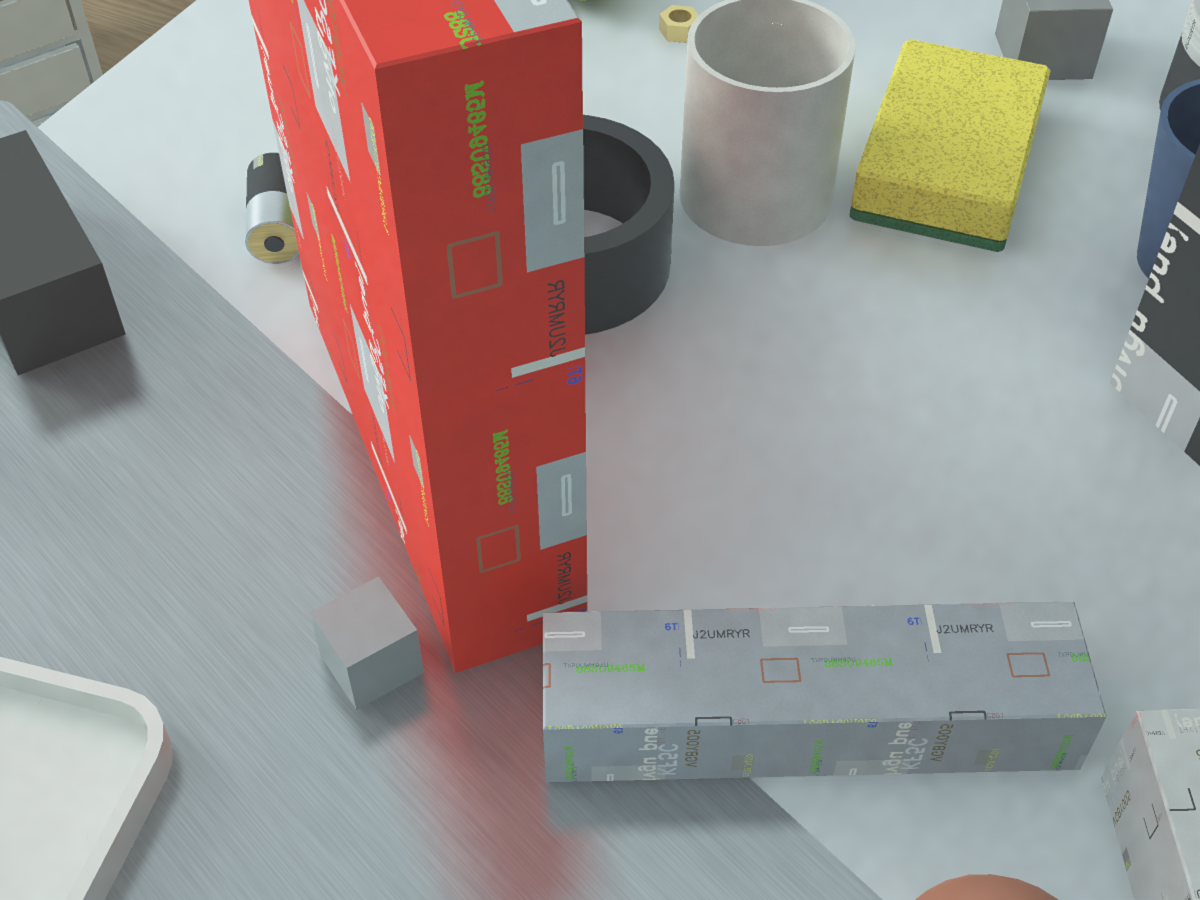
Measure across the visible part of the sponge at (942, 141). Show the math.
Real size ≈ 7.3 cm
Opposite edges: (874, 124), (1026, 162)
Apparent size = √((1026 − 874)² + (162 − 124)²) = 157 px
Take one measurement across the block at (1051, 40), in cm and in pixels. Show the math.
Real size ≈ 5.5 cm
Opposite edges: (997, 40), (1103, 40)
Apparent size = 1103 − 997 = 106 px
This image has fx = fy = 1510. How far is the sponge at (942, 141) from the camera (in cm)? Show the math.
Distance = focal length × real size ÷ apparent size = 1510 × 7.3 ÷ 157 = 70.2 cm
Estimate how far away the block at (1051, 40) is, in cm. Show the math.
Distance = focal length × real size ÷ apparent size = 1510 × 5.5 ÷ 106 = 78.3 cm
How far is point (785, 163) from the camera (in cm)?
67.3
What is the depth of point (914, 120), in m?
0.723
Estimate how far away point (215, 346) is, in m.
0.666
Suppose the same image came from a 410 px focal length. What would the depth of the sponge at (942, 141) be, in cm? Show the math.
Distance = focal length × real size ÷ apparent size = 410 × 7.3 ÷ 157 = 19.1 cm
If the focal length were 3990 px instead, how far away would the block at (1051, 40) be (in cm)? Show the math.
Distance = focal length × real size ÷ apparent size = 3990 × 5.5 ÷ 106 = 207.0 cm
